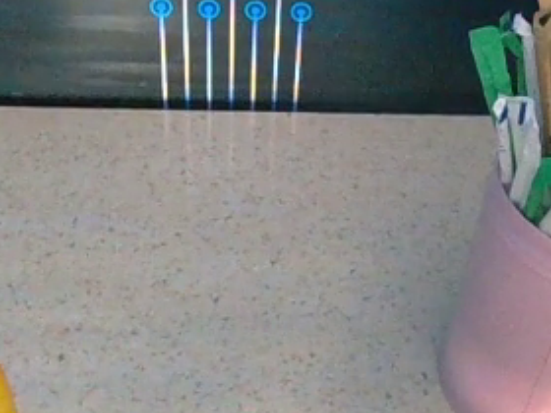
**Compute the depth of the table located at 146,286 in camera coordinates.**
510 millimetres.

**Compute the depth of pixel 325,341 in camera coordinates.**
481 millimetres.

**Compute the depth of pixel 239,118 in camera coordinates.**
647 millimetres.

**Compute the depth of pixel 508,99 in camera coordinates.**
310 millimetres.

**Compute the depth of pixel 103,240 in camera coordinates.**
539 millimetres.

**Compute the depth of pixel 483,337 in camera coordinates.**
398 millimetres.

